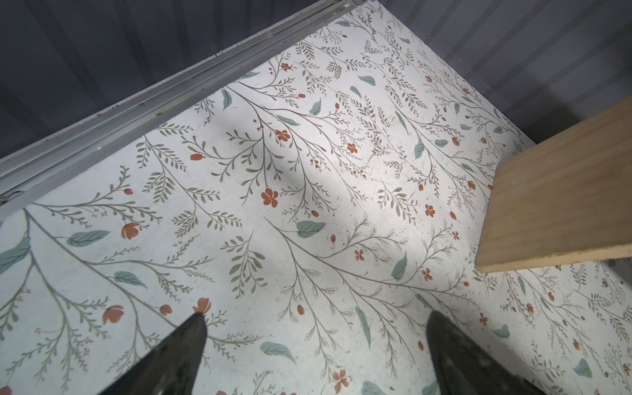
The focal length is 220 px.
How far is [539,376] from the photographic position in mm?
254

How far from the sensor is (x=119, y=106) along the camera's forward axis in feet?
0.81

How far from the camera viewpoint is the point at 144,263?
0.17 meters

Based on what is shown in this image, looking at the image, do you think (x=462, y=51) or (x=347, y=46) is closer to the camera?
(x=347, y=46)

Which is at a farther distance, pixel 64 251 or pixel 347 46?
pixel 347 46

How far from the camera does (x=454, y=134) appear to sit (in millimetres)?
371

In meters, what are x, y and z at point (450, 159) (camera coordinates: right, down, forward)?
(0.208, -0.055, 0.344)

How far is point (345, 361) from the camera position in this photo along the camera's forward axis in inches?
7.69

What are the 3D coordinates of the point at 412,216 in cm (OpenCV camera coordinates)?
(12.2, 2.2, 27.9)

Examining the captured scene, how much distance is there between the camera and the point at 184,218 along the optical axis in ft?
0.64

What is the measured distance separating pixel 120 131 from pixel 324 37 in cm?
30.2

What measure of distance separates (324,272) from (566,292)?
374mm

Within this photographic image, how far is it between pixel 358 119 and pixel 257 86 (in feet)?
0.46

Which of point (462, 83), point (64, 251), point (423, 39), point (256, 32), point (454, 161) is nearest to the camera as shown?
point (64, 251)

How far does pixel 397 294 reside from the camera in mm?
235

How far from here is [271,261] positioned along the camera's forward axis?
0.21m

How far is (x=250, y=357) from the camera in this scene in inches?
6.90

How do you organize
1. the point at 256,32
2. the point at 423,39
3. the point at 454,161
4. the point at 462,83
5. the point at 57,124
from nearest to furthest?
the point at 57,124 → the point at 454,161 → the point at 256,32 → the point at 462,83 → the point at 423,39

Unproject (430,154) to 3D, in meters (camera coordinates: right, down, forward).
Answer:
(0.172, -0.061, 0.334)

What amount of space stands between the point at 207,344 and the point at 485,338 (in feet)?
0.95

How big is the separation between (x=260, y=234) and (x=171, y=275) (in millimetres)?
75

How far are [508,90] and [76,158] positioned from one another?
0.68 metres
